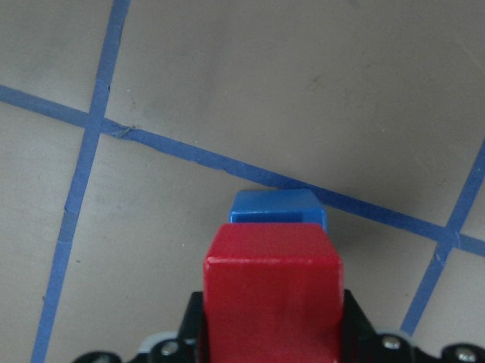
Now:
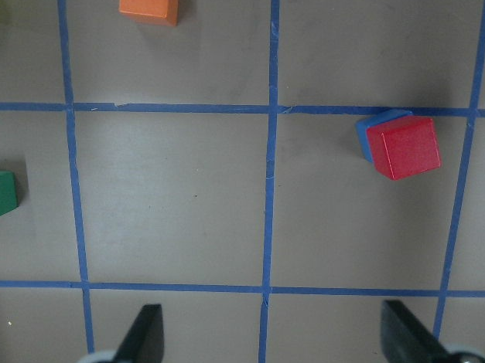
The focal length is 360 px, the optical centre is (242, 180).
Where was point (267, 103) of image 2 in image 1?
[86, 109]
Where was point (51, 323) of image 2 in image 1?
out of view
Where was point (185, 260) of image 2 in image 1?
out of view
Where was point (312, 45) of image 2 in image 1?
[190, 27]
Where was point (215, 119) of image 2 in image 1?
out of view
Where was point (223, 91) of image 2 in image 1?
[12, 62]
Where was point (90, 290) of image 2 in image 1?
out of view
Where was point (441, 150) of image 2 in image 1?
[376, 285]
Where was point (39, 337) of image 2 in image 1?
out of view
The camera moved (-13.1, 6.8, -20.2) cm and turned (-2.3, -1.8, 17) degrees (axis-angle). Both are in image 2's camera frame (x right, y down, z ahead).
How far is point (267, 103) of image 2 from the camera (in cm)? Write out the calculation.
Match in image 1: (86, 109)
Lens distortion: small
Without the rotation = (86, 109) rotated by (2.3, 1.8, -17) degrees = (82, 142)
Parallax in x = 82 - 267 = -185 px
Pixels from centre = 82 - 242 = -160 px
Depth = (focal length * move right - pixels from centre * move ahead) / parallax = (360 * (-13.1) - (-160) * (-20.2)) / (-185) = (-4716 - 3232) / (-185) = -7948 / (-185) = 43.0 cm
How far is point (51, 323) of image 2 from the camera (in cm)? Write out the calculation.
Match in image 1: out of view, so can't triangulate
Depth ~ 50.4 cm
